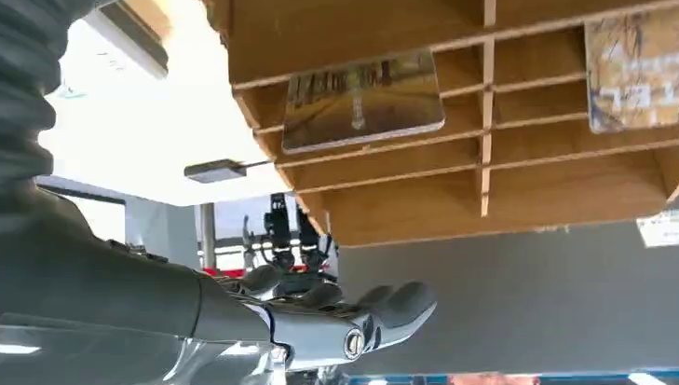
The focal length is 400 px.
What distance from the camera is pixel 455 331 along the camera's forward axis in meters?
0.344

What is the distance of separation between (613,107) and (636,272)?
0.251 metres

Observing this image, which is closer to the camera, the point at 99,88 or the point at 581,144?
the point at 581,144

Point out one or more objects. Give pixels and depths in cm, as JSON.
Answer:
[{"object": "box", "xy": [379, 4], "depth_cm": 15.1}]

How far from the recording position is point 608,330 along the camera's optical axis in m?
0.322

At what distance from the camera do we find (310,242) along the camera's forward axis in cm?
244.0

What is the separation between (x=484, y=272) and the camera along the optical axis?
357 mm

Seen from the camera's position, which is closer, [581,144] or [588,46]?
[588,46]

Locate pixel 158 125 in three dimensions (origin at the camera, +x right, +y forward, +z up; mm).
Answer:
(-174, 381, 65)

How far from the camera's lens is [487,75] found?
0.505ft

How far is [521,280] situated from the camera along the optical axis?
0.348 meters

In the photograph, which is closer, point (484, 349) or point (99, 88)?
point (99, 88)

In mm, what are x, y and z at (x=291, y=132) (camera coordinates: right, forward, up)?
(-17, 138, 20)

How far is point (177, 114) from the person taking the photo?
363 mm

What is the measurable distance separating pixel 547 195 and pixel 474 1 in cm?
14.1

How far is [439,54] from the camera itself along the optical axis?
16.9 centimetres

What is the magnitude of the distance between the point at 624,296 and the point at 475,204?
0.185 meters

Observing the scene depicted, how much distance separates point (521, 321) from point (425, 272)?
8.6cm
